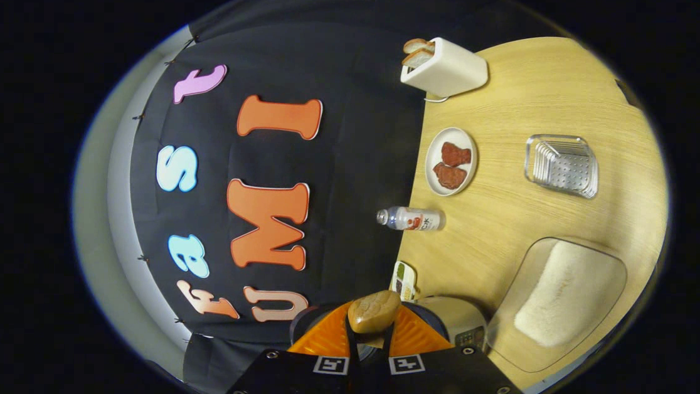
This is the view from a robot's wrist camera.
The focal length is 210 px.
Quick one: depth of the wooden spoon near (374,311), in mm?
95 mm
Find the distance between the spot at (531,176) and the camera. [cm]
25.7 cm
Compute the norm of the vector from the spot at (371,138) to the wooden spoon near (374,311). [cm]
69.2 cm
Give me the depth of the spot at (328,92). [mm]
639 mm
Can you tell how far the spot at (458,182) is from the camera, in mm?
469 mm
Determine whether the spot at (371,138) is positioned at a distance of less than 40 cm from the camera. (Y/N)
N
